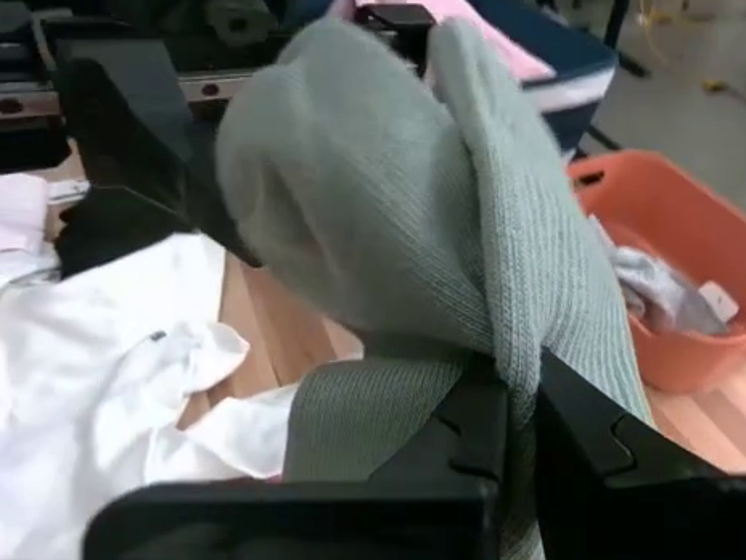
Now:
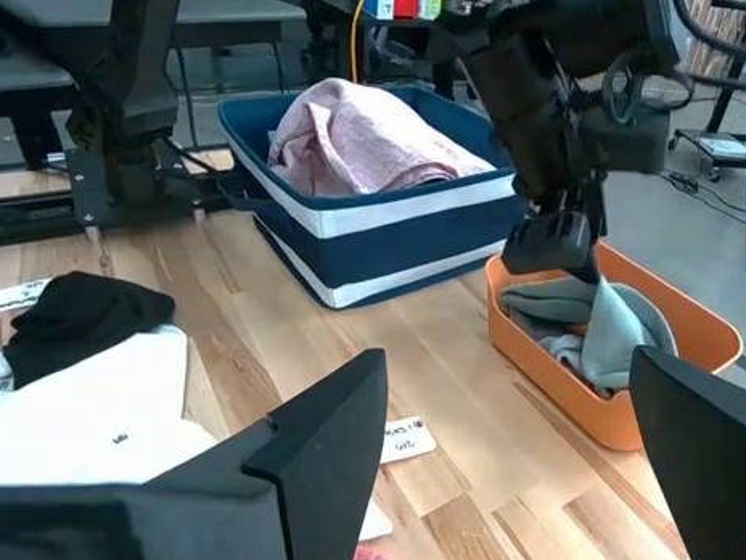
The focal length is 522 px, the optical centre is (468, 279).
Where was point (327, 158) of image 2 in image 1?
hidden
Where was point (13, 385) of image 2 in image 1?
[60, 277]
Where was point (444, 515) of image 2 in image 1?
hidden
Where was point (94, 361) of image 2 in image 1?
[133, 258]
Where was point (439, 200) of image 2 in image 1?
hidden
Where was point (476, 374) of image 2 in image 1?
hidden
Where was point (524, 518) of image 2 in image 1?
hidden
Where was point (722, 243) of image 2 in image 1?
out of view
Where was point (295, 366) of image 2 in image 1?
hidden
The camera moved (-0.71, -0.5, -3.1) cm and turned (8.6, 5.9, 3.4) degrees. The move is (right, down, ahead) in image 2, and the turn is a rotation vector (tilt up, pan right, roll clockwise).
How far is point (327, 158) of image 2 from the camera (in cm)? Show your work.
Match in image 1: hidden, so can't triangulate
Depth by eye ≈ 47.8 cm
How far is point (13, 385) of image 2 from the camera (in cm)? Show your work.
Match in image 1: (60, 277)
Lens distortion: small
With the camera's turn undone = (60, 277) rotated by (-8.6, -5.9, -3.4) degrees = (-39, 388)
Shift in x = -39 - 13 = -52 px
Pixels from centre = -39 - 468 = -507 px
Depth = (focal length · move right - pixels from centre · move ahead) / shift = (522 · (-0.71) - (-507) · (-3.1)) / (-52) = (-370.62 - 1571.7) / (-52) = -1942.32 / (-52) = 37.4 cm
